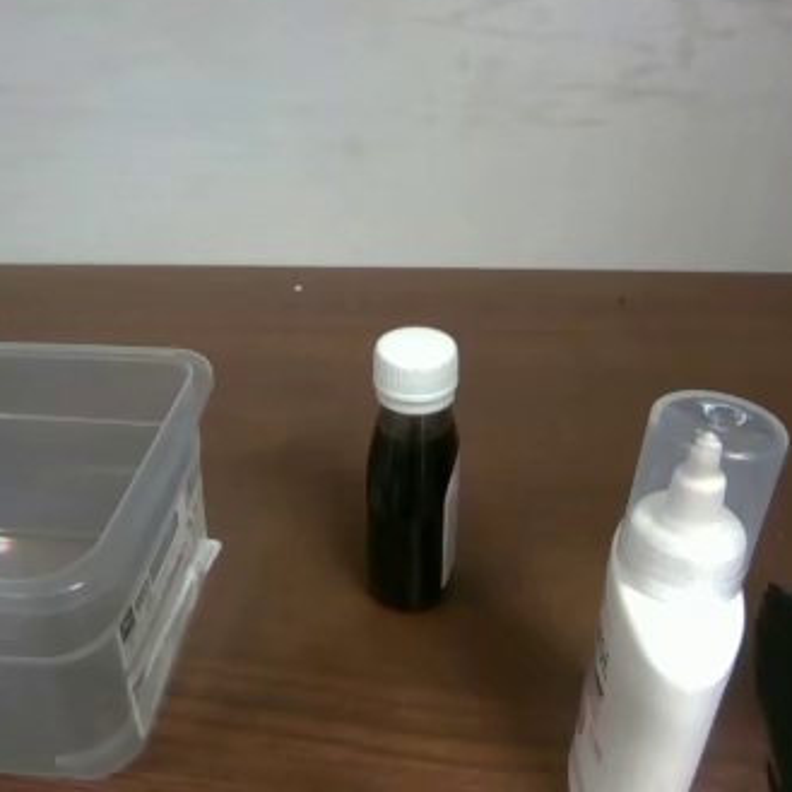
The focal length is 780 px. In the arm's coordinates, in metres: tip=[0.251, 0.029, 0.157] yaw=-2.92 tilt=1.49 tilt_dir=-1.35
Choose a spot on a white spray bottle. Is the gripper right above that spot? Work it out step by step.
White spray bottle: at (675, 600)
Going straight down, the gripper lands: below the image
Gap right in the image ~ 0.080 m
Gap up in the image ~ 0.066 m
Image right, in the arm's axes = (cos(yaw), sin(yaw)) = (cos(-2.92), sin(-2.92)) = (-0.976, -0.220)
Image up, in the arm's axes = (-sin(yaw), cos(yaw)) = (0.220, -0.976)
Move = gap right * image right + gap up * image up = 0.080 * (-0.976, -0.220) + 0.066 * (0.220, -0.976) = (-0.064, -0.082) m
New position = tip + move = (0.251, 0.029) + (-0.064, -0.082) = (0.187, -0.053) m
Distance to move = sqrt((-0.064)**2 + (-0.082)**2) = 0.104 m
Lined up (within 0.02 m)? 0.104 >= 0.02, so no
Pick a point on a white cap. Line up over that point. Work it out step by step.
White cap: at (417, 369)
Going straight down, the gripper lands: below the image
Gap right in the image ~ 0.031 m
Gap up in the image ~ 0.167 m
Image right, in the arm's axes = (cos(yaw), sin(yaw)) = (cos(-2.92), sin(-2.92)) = (-0.976, -0.220)
Image up, in the arm's axes = (-sin(yaw), cos(yaw)) = (0.220, -0.976)
Move = gap right * image right + gap up * image up = 0.031 * (-0.976, -0.220) + 0.167 * (0.220, -0.976) = (0.006, -0.170) m
New position = tip + move = (0.251, 0.029) + (0.006, -0.170) = (0.257, -0.141) m
Distance to move = sqrt(0.006**2 + (-0.170)**2) = 0.170 m
Lined up already (within 0.02 m)? 0.170 >= 0.02, so no
